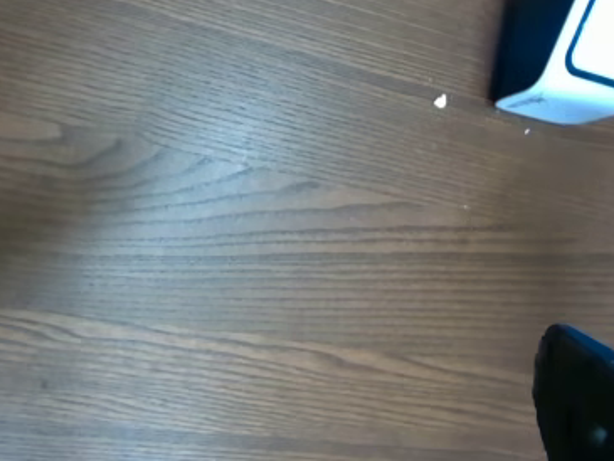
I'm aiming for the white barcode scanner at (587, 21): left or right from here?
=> Right.
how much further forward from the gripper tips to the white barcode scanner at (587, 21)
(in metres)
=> 0.317 m.
